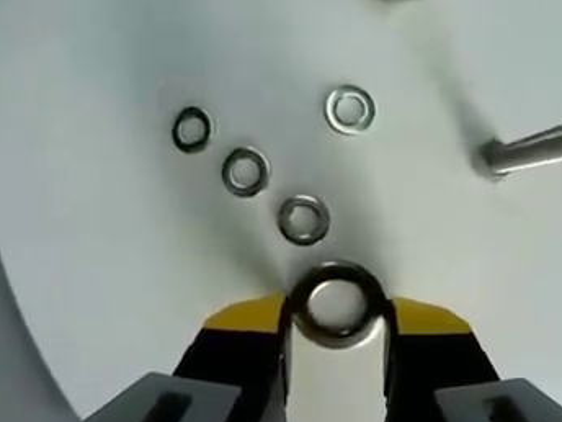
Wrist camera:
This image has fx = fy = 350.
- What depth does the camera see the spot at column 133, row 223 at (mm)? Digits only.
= 146
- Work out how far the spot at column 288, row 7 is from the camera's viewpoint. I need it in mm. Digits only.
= 133
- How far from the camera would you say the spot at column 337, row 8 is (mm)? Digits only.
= 129
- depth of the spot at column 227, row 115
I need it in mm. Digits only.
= 138
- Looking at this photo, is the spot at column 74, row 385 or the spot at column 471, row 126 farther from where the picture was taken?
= spot at column 74, row 385
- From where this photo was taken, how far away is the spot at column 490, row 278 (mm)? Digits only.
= 124
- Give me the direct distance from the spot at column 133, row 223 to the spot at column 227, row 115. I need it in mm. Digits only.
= 64
